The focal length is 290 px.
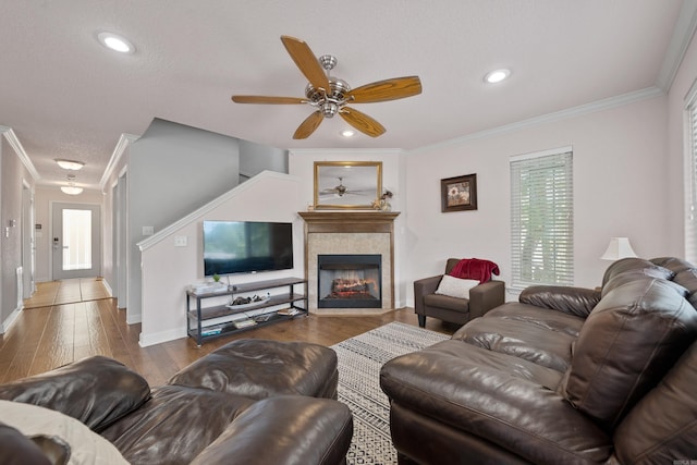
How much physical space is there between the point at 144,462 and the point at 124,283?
4508mm

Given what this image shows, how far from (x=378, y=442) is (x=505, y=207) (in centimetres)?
306

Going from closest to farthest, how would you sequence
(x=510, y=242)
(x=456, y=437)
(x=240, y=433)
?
(x=240, y=433) < (x=456, y=437) < (x=510, y=242)

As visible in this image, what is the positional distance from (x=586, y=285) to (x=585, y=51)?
7.31ft

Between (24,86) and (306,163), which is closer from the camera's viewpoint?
(24,86)

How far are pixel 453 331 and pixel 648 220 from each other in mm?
2102

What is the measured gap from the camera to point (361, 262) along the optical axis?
432cm

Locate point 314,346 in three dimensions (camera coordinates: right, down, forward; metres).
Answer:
(-0.20, 0.65, 1.64)

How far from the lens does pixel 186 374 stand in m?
1.38

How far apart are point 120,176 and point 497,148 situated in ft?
18.0

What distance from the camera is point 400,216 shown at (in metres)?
4.44

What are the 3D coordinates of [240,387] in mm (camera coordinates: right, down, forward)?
(-492, 702, 1308)

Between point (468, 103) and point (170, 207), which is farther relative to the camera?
point (170, 207)

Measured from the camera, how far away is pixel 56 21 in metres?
1.73

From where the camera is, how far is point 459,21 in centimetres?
176

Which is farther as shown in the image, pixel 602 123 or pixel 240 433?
pixel 602 123

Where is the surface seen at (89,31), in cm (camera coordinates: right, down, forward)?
(-164, -128, 182)

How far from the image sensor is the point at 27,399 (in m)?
0.89

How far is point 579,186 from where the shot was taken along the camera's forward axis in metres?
3.03

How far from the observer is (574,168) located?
306cm

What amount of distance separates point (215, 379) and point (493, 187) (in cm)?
363

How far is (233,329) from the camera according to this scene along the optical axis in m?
3.27

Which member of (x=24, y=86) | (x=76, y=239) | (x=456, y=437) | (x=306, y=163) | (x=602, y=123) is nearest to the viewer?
(x=456, y=437)
